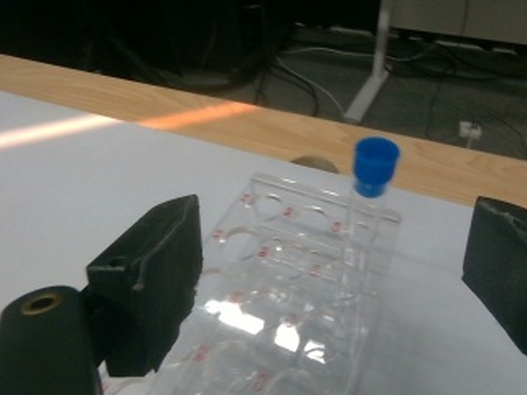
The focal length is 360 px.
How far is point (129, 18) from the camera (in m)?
1.374
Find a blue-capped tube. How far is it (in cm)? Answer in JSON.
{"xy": [374, 168], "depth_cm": 12.6}
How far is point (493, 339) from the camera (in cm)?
19.6
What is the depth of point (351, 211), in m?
0.160
